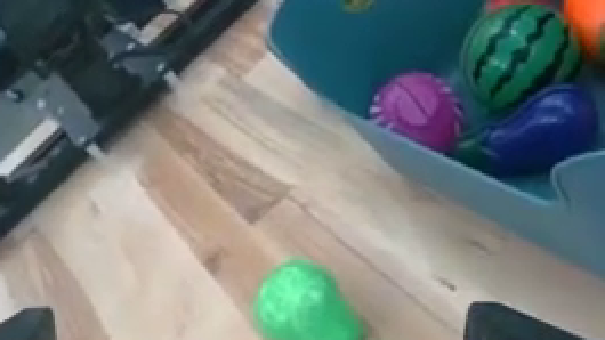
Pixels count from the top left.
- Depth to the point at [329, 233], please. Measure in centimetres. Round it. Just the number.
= 47
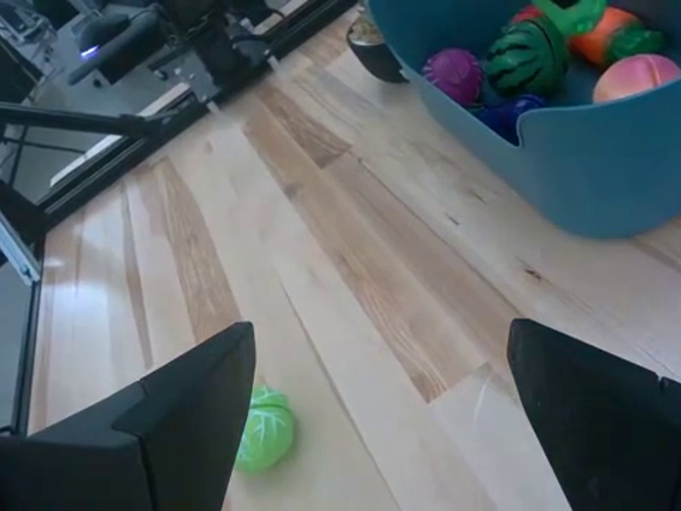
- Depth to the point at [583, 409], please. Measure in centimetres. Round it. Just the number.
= 8
